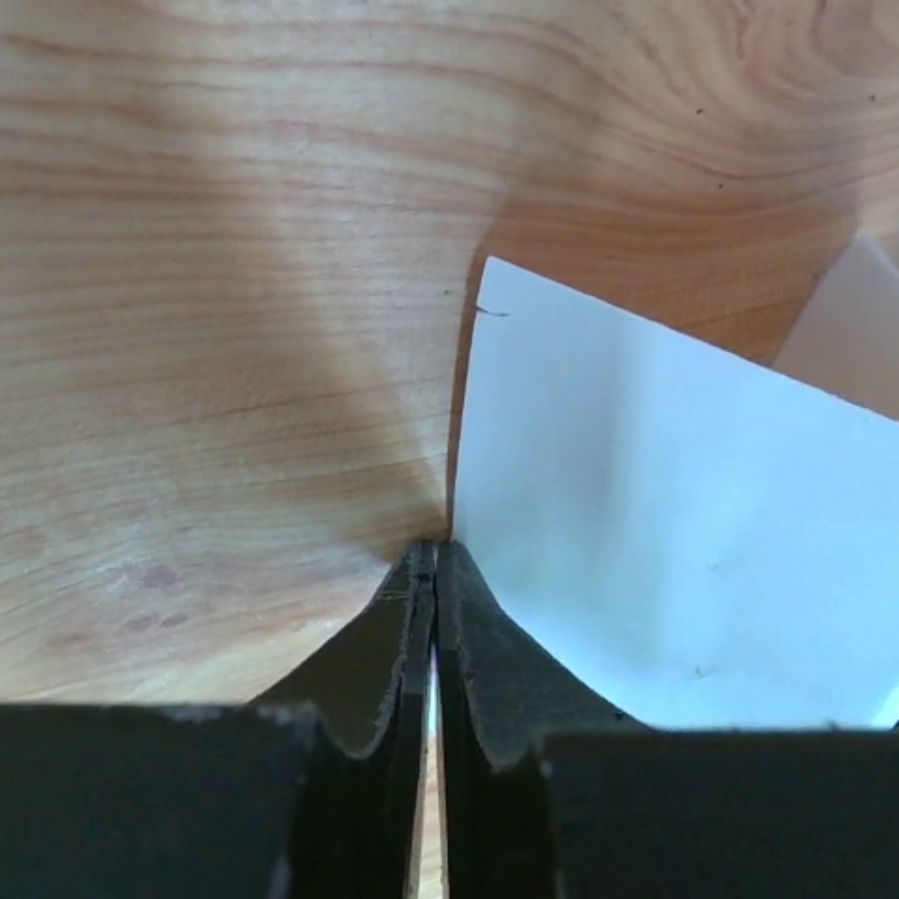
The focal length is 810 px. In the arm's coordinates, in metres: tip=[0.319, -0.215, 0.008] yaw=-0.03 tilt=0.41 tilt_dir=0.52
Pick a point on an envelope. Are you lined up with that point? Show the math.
Envelope: pixel (748, 529)
Going straight down, the gripper lands at: (429, 546)
Offset right in the image ≈ 0.032 m
Offset up in the image ≈ 0.031 m
Image right, in the arm's axes = (cos(yaw), sin(yaw)) = (cos(-0.03), sin(-0.03)) = (1.000, -0.030)
Image up, in the arm's axes = (-sin(yaw), cos(yaw)) = (0.030, 1.000)
Move = offset right · image right + offset up · image up = 0.032 · (1.000, -0.030) + 0.031 · (0.030, 1.000) = (0.033, 0.030) m
New position = tip + move = (0.319, -0.215) + (0.033, 0.030) = (0.352, -0.185) m
Distance to move = √(0.033² + 0.030²) = 0.045 m
Lined up (within 0.02 m)? 0.045 ≥ 0.02, so no
